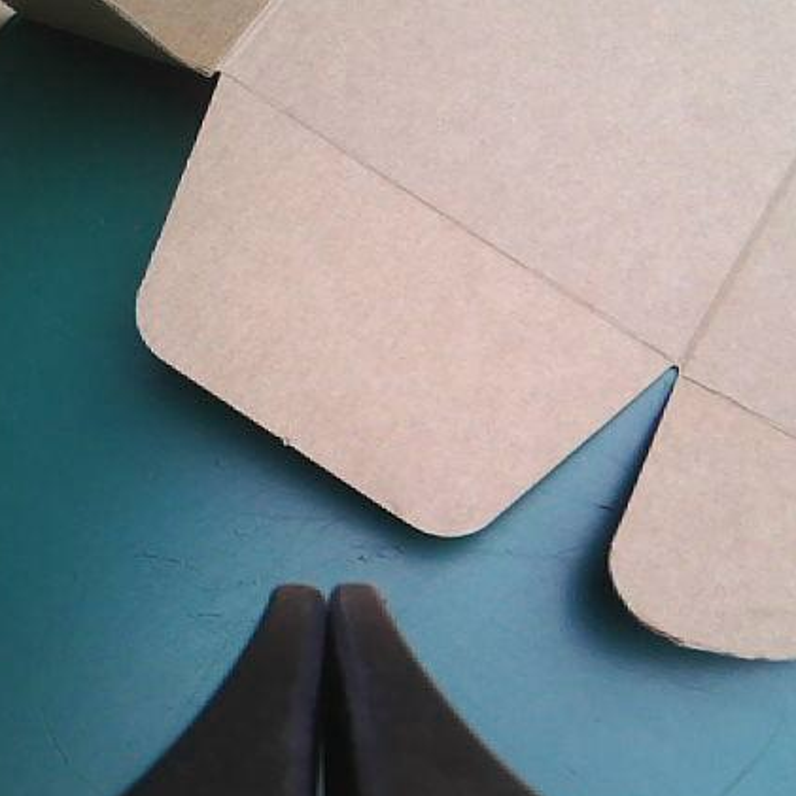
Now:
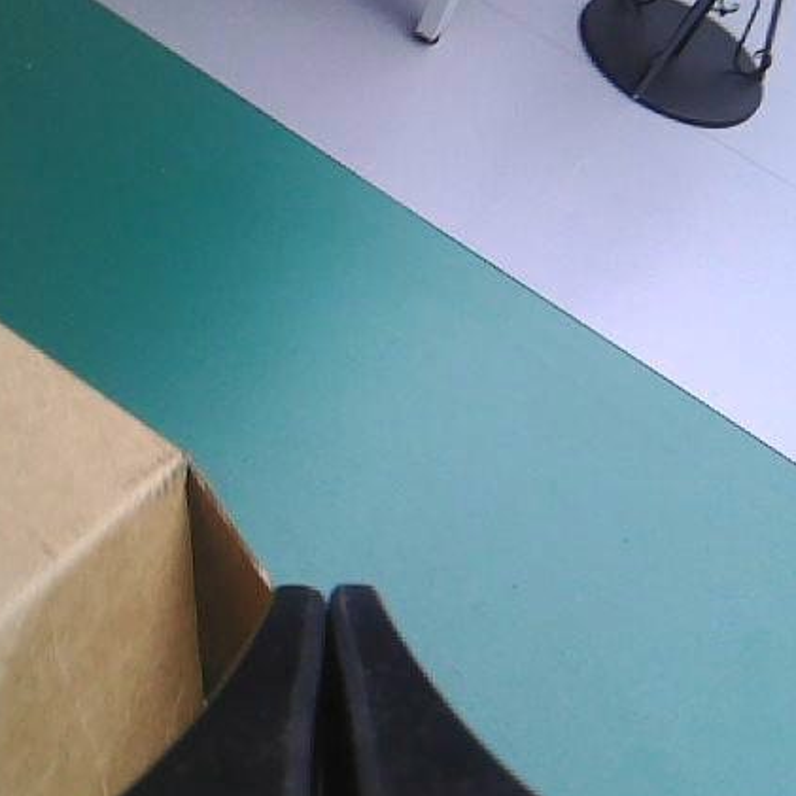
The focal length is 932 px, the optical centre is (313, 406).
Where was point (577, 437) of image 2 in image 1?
out of view
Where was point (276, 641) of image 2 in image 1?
on the gripper
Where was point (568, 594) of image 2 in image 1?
out of view
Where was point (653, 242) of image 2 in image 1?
out of view
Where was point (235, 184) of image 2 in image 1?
out of view
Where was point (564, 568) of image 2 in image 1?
out of view
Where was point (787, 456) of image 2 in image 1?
out of view
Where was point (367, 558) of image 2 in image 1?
out of view
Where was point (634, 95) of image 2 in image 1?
out of view
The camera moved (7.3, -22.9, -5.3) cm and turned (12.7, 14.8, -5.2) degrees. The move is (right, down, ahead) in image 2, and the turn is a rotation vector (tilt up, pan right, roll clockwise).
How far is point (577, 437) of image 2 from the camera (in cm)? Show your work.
Match in image 1: out of view, so can't triangulate
Depth ~ 61.3 cm
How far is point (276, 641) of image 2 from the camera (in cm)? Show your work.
Match in image 1: it moves with the camera, so can't triangulate
Depth ~ 10.1 cm
